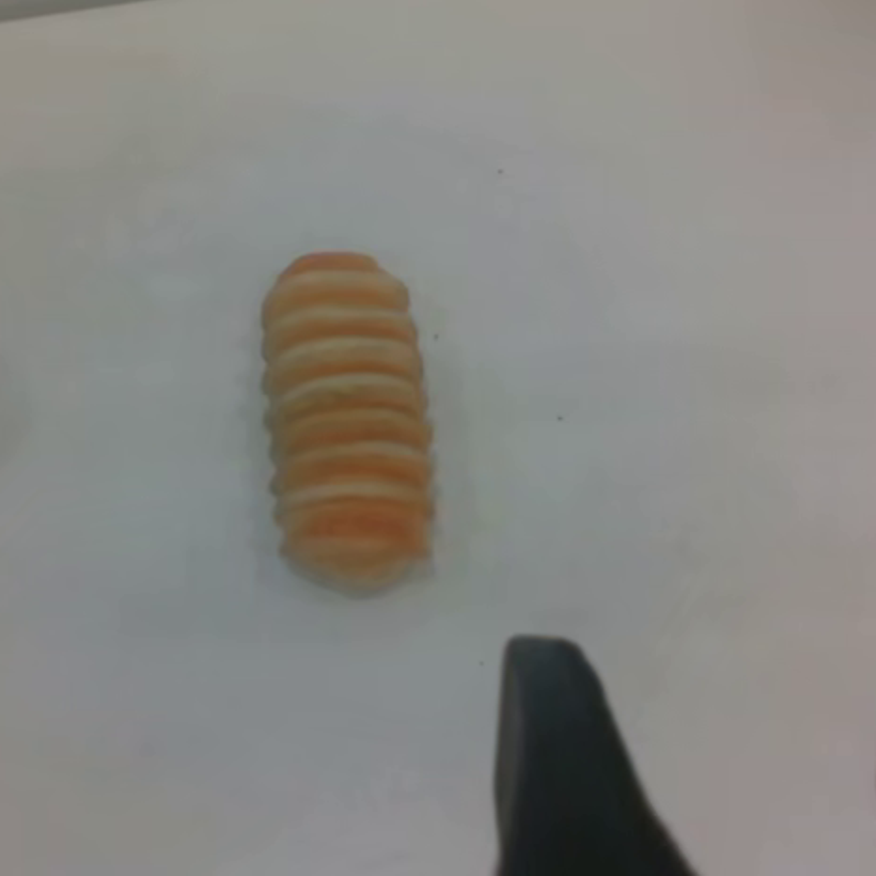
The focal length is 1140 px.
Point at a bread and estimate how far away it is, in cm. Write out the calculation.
Pixel: (348, 425)
Endpoints: (269, 427), (425, 413)
Span in pixels = sqrt((425 - 269)**2 + (427 - 413)**2) = 157 px
True span ~ 6.0 cm
Distance from the camera = focal length * true span / span in pixels = 1140 * 6.0 / 157 = 43.6 cm
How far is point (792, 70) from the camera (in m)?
0.540
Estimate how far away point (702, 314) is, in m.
0.475
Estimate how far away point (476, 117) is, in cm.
55.5
